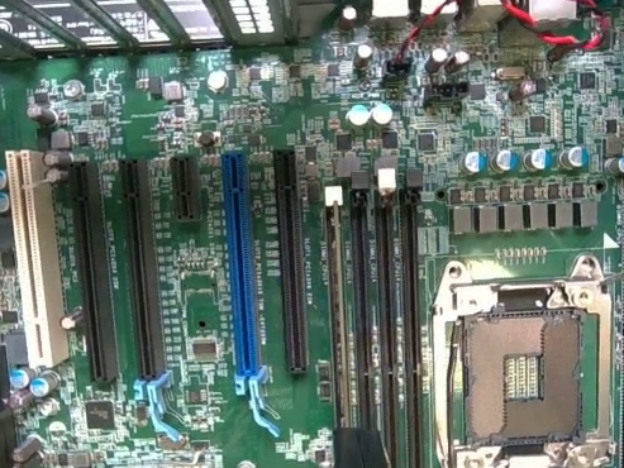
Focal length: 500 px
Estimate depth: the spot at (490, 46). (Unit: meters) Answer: The camera is 0.204 m from the spot at (490, 46).
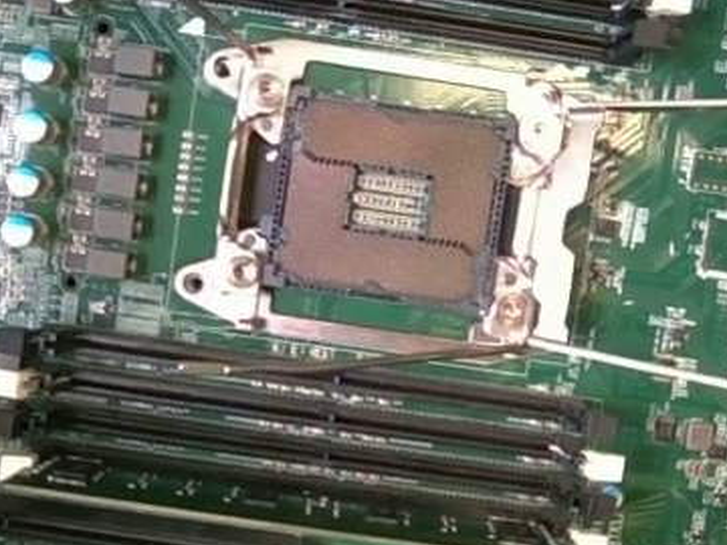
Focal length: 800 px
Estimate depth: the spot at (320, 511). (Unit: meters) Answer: The camera is 0.192 m from the spot at (320, 511).
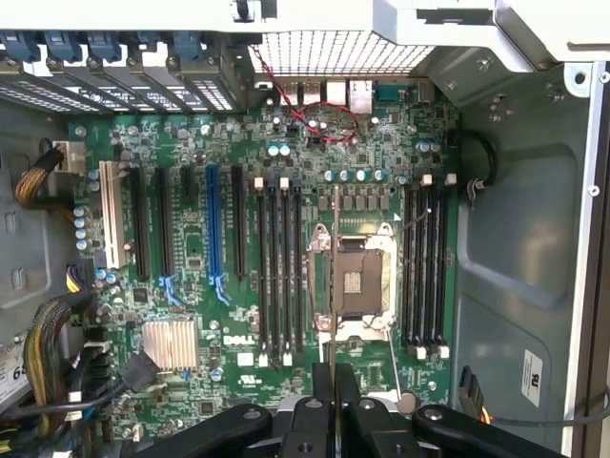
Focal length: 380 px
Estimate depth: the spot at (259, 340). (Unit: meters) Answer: The camera is 0.330 m from the spot at (259, 340).
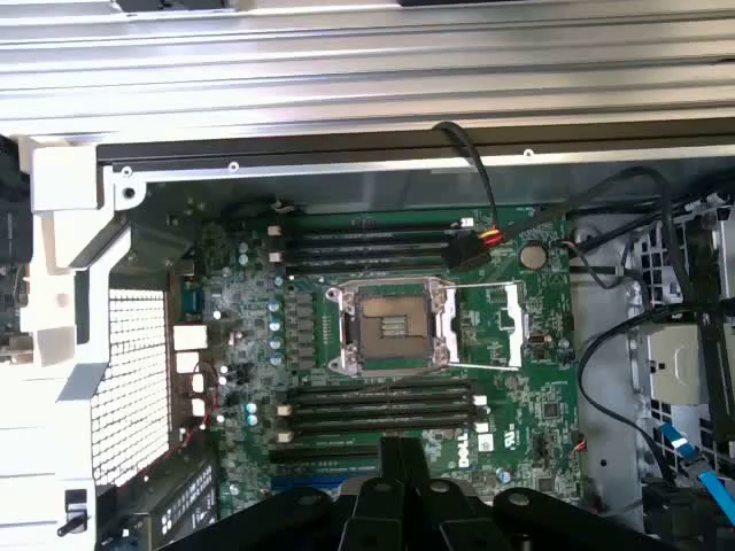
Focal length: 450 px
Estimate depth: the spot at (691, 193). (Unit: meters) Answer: The camera is 0.320 m from the spot at (691, 193).
